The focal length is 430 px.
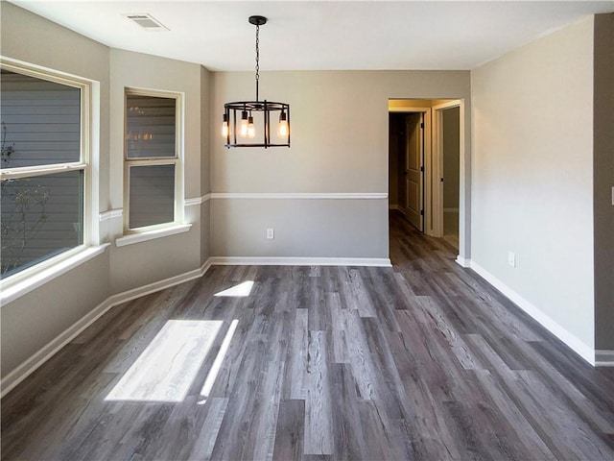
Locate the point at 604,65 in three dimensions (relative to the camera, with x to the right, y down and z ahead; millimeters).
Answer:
(1921, -1061, 2777)

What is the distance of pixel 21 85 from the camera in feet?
9.32

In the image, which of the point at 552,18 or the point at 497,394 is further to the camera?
the point at 552,18

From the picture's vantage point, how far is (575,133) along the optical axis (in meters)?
2.99

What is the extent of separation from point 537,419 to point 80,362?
2734mm

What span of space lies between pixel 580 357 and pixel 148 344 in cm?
299

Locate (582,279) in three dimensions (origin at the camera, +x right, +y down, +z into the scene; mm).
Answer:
(1888, 332, 2947)

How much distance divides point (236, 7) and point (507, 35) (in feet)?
7.07

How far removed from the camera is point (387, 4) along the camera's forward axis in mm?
2736

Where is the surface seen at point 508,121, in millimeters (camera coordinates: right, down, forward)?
(1907, -1028, 4066)

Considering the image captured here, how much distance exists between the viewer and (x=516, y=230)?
3.96m

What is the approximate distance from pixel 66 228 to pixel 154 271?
1.10 meters

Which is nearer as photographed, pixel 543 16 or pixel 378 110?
pixel 543 16

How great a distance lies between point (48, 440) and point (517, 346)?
115 inches

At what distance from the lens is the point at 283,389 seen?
8.16 ft

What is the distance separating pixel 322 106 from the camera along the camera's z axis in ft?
16.9

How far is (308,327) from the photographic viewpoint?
3.42 metres

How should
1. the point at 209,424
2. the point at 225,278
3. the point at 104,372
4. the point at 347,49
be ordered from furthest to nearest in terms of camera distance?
the point at 225,278 → the point at 347,49 → the point at 104,372 → the point at 209,424

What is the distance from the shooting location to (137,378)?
8.55 ft

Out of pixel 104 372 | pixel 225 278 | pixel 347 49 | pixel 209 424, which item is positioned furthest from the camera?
pixel 225 278

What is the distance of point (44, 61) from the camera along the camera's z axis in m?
2.94

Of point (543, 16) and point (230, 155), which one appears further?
point (230, 155)

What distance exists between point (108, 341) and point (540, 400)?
2842 millimetres
